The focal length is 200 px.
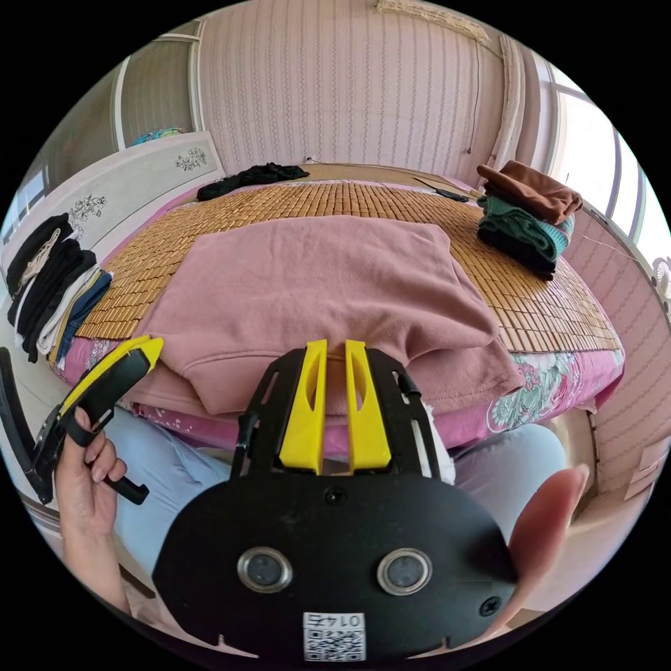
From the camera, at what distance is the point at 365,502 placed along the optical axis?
0.136 feet

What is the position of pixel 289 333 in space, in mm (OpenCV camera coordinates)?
(-41, -7, 168)

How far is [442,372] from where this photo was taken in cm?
17.3

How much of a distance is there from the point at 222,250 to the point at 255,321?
0.164 metres

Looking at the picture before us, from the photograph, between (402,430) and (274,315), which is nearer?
(402,430)

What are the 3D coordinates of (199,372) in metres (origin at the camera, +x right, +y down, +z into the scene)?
(-0.120, 0.027, 0.146)

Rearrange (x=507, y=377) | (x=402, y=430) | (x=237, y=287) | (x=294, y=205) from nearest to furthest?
(x=402, y=430), (x=507, y=377), (x=237, y=287), (x=294, y=205)

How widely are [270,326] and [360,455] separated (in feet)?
0.461

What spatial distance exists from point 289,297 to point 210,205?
0.819 meters

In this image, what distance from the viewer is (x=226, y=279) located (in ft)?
0.691

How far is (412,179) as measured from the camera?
89.6cm

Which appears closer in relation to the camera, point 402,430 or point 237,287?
point 402,430

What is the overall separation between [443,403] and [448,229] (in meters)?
0.492

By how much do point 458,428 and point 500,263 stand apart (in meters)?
0.394

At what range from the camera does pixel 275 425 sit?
6.8cm

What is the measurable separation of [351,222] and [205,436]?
348mm

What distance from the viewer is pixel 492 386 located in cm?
15.5

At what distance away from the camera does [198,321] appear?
177mm

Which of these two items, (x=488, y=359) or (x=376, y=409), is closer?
(x=376, y=409)

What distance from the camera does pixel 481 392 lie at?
0.513 ft

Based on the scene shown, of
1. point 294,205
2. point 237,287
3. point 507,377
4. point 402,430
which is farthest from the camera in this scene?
point 294,205

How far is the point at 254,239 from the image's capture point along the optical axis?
25.4 centimetres

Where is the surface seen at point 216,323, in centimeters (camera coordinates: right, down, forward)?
(-12.1, -1.8, 17.5)
